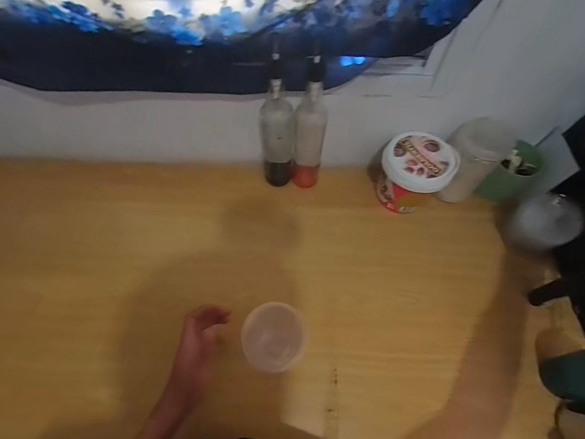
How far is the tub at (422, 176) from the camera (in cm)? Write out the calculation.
Edges: (380, 165), (459, 165)
Real size: about 16.0 cm
Apparent size = 459 - 380 = 79 px
Focal length: about 310 px
Depth = focal length * real size / apparent size = 310 * 16.0 / 79 = 62.8 cm
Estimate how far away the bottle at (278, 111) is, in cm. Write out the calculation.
Edges: (277, 52), (276, 186)
Real size: about 25.4 cm
Apparent size = sqrt((277 - 276)^2 + (186 - 52)^2) = 134 px
Depth = focal length * real size / apparent size = 310 * 25.4 / 134 = 58.8 cm
